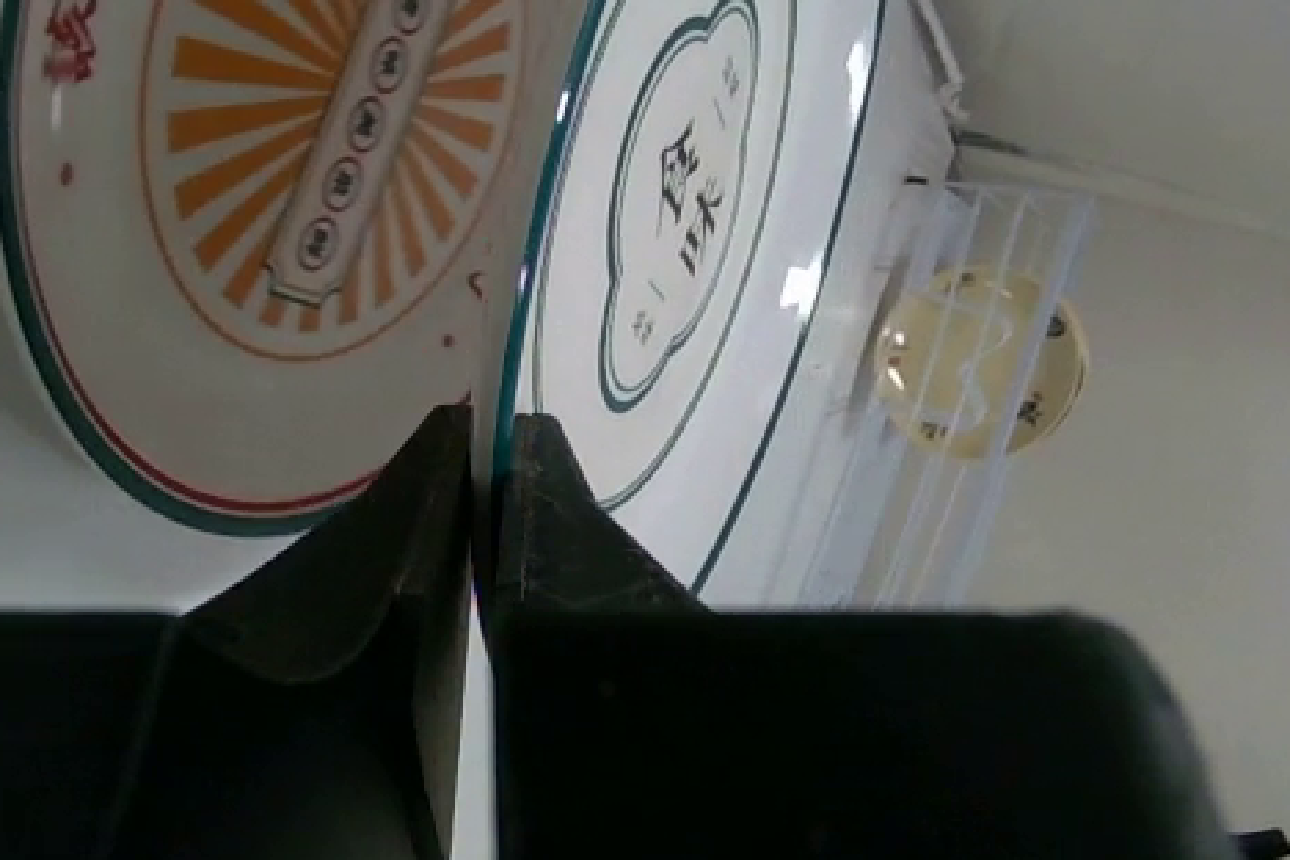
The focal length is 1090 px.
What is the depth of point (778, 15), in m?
0.205
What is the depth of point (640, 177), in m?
0.173
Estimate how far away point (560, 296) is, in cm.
15.8
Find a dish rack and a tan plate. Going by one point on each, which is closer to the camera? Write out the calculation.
Dish rack: pixel (899, 538), depth ≈ 106.2 cm
Tan plate: pixel (949, 351), depth ≈ 80.1 cm
Depths: 80.1 < 106.2
Closer to the camera: tan plate
